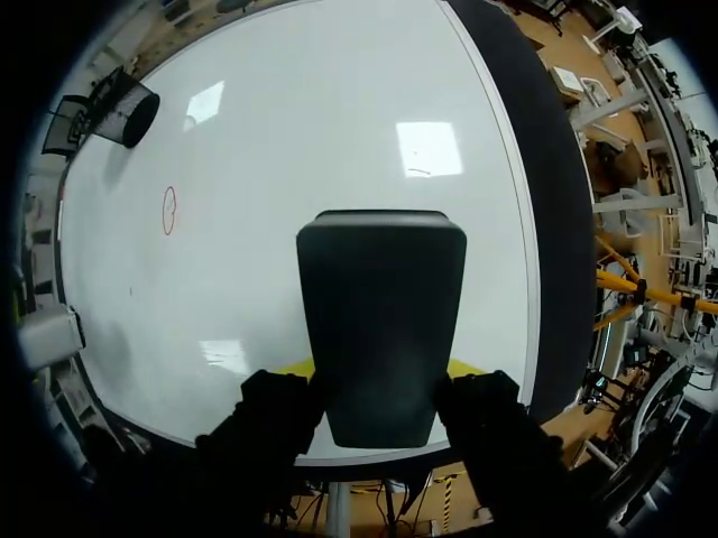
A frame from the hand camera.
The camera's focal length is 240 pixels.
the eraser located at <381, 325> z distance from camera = 7.4 cm
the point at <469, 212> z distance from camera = 18.0 cm
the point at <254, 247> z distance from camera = 17.3 cm
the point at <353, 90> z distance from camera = 16.4 cm
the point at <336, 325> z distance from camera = 7.4 cm
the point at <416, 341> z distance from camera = 7.6 cm
